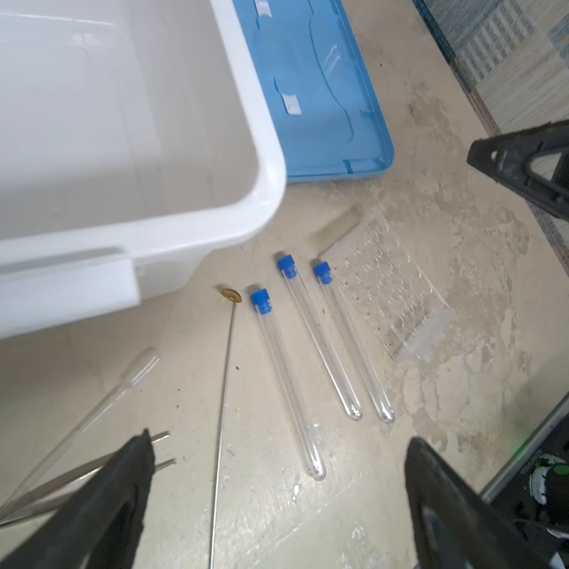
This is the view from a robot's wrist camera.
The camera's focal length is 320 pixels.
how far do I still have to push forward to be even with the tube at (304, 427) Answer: Estimated 13.5 cm.
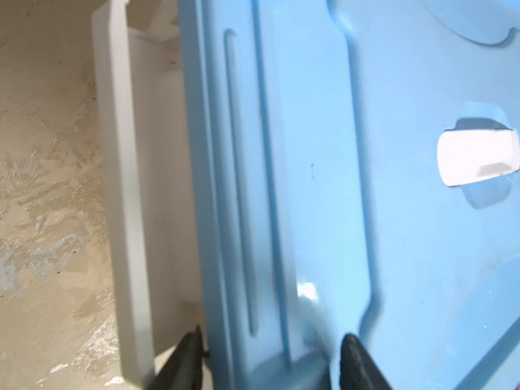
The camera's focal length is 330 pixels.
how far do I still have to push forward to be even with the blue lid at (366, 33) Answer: Estimated 7.6 cm.
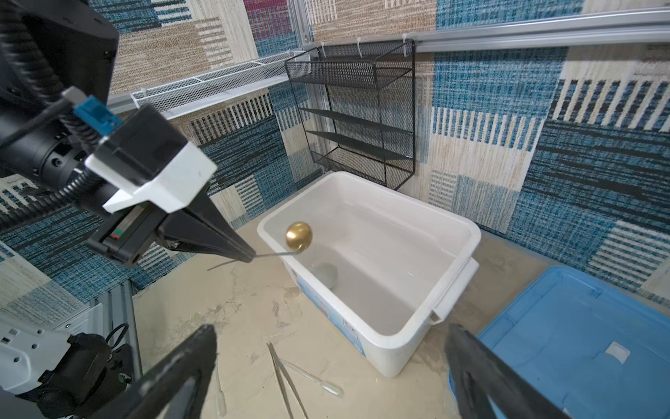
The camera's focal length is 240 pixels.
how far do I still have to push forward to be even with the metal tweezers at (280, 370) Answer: Estimated 18.8 cm.
